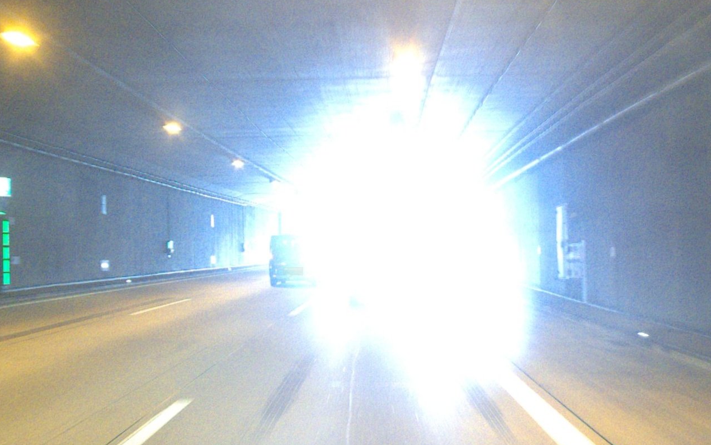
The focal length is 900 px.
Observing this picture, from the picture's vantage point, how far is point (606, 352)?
1376 centimetres

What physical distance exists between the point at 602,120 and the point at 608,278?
142 inches

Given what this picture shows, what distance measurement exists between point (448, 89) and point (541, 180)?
9.00 metres

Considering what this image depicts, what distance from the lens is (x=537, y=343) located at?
15022 millimetres

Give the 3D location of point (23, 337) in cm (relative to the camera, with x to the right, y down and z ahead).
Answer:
(-561, 185, 1542)

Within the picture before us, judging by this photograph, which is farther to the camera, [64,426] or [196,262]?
[196,262]

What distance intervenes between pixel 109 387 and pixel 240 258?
53.7 meters

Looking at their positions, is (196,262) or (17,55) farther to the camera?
(196,262)

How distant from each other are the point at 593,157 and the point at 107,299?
47.1 feet

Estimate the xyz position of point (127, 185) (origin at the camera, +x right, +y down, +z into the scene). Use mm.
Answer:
(-9628, -1482, 38461)

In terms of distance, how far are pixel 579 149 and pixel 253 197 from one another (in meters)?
41.2

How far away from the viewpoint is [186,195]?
4891 centimetres

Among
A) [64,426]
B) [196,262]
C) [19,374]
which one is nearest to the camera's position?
[64,426]

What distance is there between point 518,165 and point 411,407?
24520mm

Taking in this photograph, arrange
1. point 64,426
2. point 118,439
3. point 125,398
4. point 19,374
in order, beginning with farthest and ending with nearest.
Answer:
point 19,374
point 125,398
point 64,426
point 118,439

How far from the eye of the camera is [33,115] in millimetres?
24183

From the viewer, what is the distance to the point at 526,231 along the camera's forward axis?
3336 cm

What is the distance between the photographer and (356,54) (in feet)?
57.4

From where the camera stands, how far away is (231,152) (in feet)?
110

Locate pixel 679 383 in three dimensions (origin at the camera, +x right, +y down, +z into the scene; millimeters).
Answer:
(3899, 1837, 10697)

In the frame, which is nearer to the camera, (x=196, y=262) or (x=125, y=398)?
(x=125, y=398)

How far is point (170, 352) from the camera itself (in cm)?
1329

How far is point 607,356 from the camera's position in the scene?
13425mm
